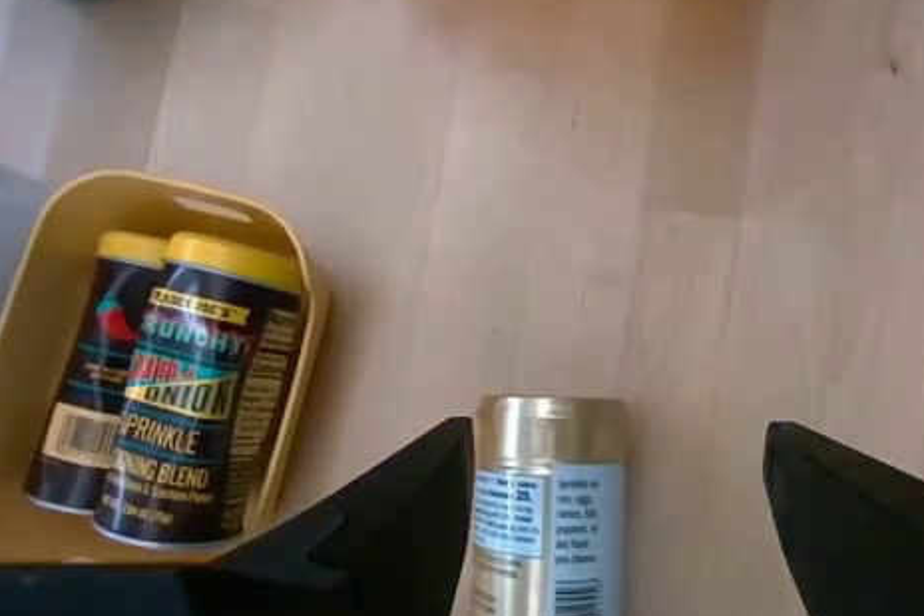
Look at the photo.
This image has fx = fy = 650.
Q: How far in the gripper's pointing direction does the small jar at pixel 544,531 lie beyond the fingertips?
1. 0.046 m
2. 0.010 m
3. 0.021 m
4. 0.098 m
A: 4.
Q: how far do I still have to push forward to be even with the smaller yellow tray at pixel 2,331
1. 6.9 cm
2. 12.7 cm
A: 2.
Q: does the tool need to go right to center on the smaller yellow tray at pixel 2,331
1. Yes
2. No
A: 2.
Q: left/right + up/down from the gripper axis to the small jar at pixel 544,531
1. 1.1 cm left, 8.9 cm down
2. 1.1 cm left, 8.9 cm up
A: 1.
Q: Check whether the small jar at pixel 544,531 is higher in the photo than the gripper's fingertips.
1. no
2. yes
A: 1.
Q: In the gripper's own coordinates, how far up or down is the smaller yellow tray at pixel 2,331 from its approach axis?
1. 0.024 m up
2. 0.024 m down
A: 2.
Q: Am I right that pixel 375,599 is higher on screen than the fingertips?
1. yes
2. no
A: 2.
